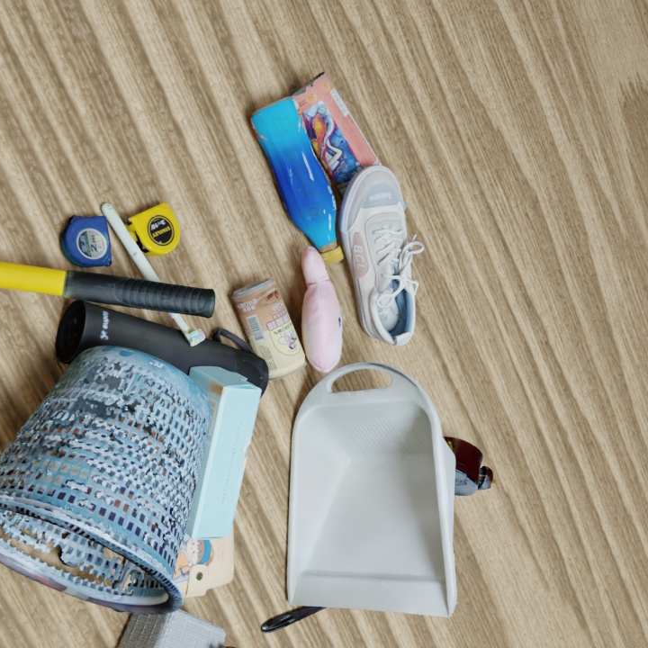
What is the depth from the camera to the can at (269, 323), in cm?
101.4
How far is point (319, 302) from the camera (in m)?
1.020
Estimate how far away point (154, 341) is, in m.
0.892
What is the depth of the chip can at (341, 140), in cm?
112.0
